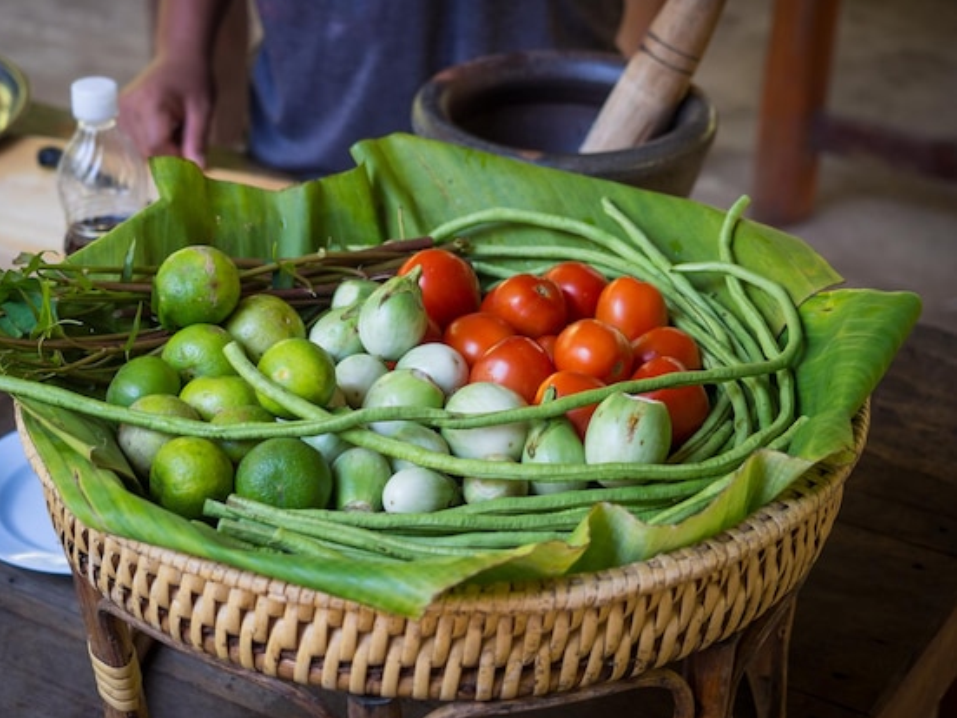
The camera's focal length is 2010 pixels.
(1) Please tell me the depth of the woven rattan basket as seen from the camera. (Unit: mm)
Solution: approx. 869 millimetres
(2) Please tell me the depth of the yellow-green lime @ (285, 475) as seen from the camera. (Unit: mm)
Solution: approx. 946 millimetres
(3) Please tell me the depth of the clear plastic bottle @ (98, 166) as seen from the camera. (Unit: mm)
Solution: approx. 1599 millimetres
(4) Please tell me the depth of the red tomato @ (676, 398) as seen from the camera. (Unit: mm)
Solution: approx. 1022 millimetres
